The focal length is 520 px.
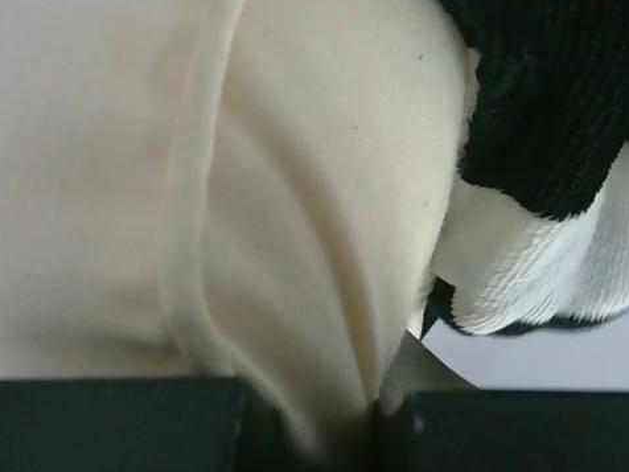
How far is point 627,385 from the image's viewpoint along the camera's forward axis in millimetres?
754

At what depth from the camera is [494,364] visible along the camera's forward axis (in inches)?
34.00

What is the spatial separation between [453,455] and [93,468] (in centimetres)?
2.2

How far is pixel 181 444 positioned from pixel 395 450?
0.014 metres

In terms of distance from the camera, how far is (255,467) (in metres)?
0.040

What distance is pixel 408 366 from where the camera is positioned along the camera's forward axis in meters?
0.083

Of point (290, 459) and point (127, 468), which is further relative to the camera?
point (290, 459)

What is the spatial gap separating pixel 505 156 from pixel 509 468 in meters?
0.078

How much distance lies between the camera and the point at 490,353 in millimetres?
865

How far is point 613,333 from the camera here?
750mm

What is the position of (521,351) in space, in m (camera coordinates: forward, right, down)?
(0.834, 0.340, 0.189)

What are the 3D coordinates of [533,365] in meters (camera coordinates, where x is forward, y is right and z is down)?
(0.828, 0.357, 0.211)

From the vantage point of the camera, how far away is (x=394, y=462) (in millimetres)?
32

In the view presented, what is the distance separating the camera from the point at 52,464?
0.033 m

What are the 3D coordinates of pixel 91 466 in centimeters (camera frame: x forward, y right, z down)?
(3.3, -1.4, 1.4)

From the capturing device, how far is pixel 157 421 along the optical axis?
3.5 cm
